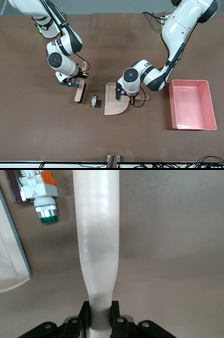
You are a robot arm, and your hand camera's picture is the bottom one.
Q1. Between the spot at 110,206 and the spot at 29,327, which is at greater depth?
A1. The spot at 29,327.

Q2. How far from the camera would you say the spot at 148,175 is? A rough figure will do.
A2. Roughly 19 cm.

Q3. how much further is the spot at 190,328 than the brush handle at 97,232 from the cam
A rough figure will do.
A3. Roughly 12 cm.

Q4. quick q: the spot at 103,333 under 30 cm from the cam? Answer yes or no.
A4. Yes.

